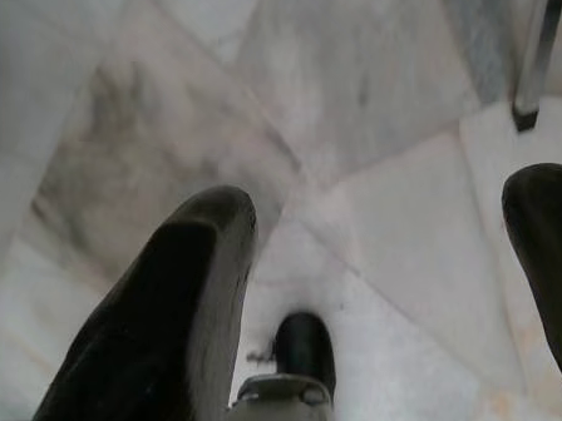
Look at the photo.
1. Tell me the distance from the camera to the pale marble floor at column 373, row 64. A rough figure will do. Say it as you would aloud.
twenty-six inches
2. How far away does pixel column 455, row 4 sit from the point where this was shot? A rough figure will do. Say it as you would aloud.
twenty-five inches
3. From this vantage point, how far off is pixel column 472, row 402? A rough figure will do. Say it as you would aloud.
twenty-four inches
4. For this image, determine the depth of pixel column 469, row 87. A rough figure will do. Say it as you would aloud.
twenty-five inches
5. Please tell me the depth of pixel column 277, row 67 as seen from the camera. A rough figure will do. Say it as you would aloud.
twenty-six inches
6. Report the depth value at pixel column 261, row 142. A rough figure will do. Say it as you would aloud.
twenty-six inches
